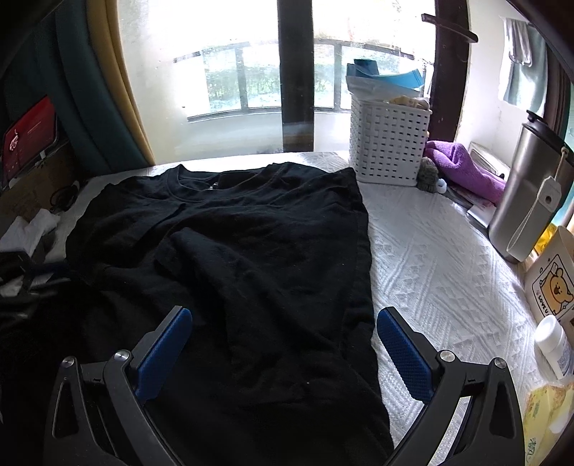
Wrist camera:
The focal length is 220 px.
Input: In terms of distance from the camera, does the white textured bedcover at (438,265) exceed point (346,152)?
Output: Nope.
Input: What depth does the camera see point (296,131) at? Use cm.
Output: Point (296,131) sits about 40.8cm away.
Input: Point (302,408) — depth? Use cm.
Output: It's roughly 9.6cm from the lens.
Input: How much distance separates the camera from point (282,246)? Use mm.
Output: About 185mm from the camera.
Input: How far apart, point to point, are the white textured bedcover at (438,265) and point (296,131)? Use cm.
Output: 36.5cm
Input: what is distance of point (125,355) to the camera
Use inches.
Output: Approximately 2.4in.
